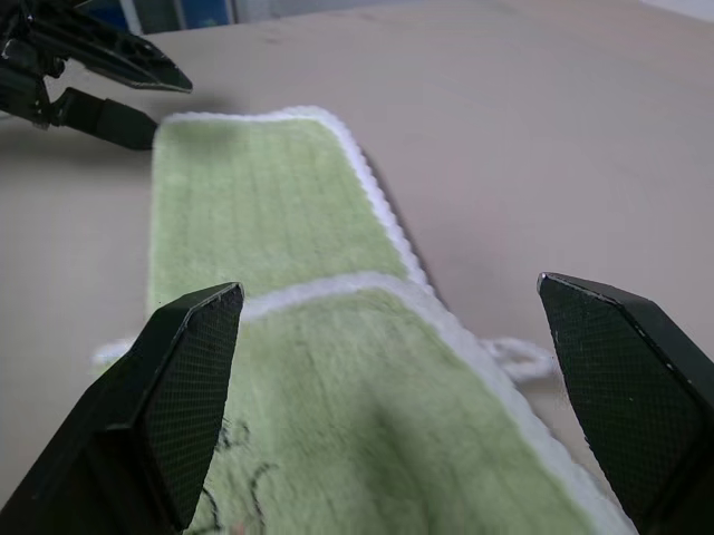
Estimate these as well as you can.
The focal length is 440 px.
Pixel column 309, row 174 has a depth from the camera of 0.264 metres.
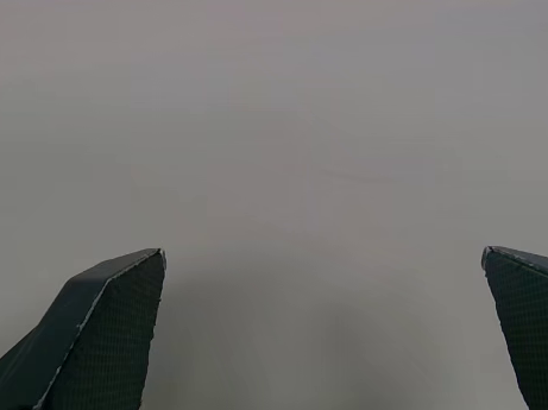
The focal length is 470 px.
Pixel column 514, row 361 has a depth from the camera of 0.088 metres.
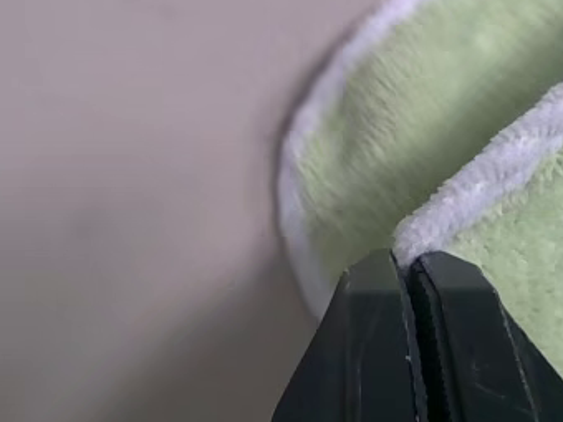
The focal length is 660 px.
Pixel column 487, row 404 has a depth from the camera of 0.062 metres.
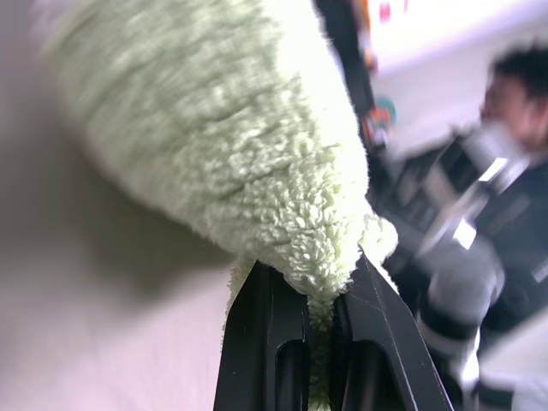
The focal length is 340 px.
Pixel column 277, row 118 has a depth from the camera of 0.061 metres.
